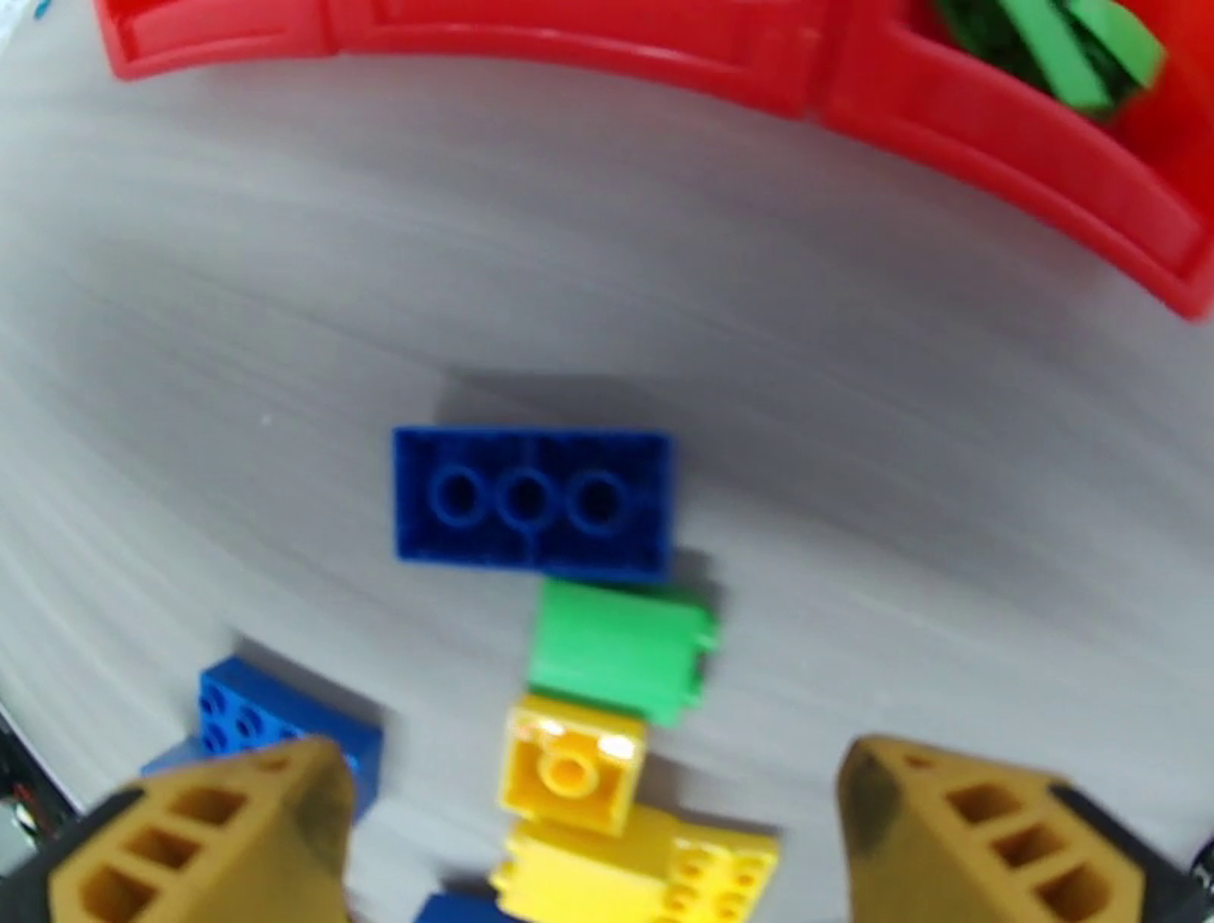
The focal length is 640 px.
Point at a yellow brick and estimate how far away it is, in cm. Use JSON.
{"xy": [569, 767], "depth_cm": 14.7}
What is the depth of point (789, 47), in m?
0.100
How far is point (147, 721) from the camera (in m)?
0.196
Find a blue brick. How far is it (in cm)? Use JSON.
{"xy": [531, 501], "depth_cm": 14.4}
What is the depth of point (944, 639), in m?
0.146
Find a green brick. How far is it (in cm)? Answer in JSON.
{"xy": [624, 652], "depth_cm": 14.4}
